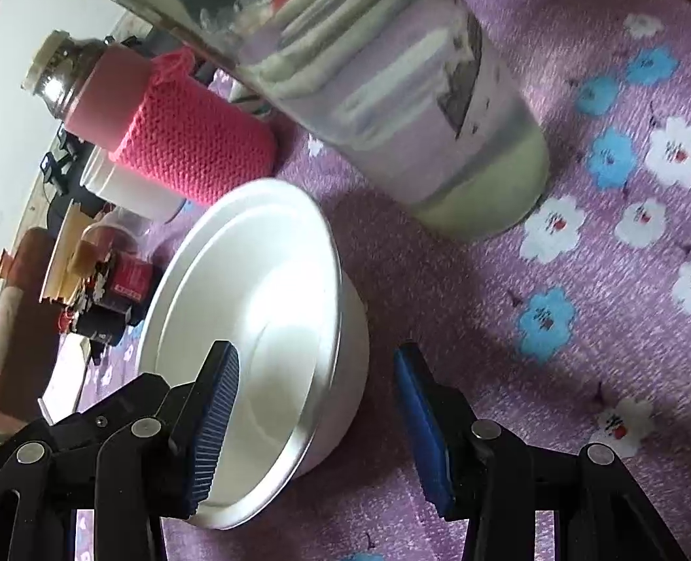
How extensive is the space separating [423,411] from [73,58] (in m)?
0.250

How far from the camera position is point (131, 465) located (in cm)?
6.2

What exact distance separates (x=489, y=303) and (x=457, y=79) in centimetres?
7.9

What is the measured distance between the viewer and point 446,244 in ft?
0.520

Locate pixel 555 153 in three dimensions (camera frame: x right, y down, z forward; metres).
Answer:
(0.083, -0.048, 0.136)

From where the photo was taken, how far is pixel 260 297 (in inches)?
8.25

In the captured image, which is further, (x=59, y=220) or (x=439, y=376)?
(x=59, y=220)

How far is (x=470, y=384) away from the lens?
5.21 inches

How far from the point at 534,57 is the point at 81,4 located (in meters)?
1.573

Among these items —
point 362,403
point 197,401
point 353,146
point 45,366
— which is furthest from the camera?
point 45,366

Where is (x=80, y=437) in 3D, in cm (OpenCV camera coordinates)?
(-9.7, 6.1, 11.9)

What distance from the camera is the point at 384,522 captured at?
0.429ft

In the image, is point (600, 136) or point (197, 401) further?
point (600, 136)

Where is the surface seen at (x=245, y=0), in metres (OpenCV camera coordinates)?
(-0.019, -0.056, 0.064)

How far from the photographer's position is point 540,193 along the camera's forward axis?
0.439 ft

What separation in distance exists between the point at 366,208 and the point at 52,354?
1611 mm

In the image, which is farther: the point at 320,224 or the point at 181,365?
the point at 181,365

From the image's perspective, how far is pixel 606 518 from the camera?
53mm

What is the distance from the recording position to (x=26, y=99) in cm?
110.5

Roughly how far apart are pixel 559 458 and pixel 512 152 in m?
0.089

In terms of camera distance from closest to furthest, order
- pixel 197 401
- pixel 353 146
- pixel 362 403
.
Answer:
pixel 197 401, pixel 353 146, pixel 362 403

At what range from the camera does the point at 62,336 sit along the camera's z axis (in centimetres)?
62.2
